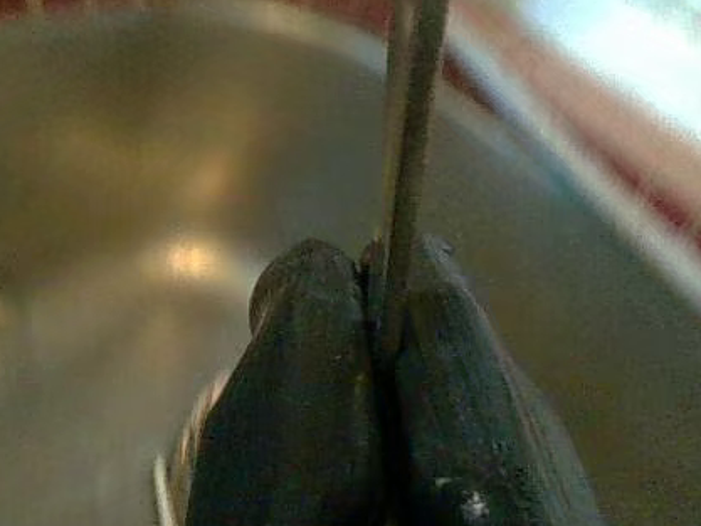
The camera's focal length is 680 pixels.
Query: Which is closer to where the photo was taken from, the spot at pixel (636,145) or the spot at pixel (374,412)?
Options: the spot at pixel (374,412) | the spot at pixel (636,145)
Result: the spot at pixel (374,412)
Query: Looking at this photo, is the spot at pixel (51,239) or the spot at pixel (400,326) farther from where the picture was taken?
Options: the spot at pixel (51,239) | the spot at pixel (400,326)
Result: the spot at pixel (51,239)
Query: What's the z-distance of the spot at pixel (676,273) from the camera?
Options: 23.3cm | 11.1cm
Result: 23.3cm
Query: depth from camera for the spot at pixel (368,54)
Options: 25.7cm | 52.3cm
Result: 25.7cm
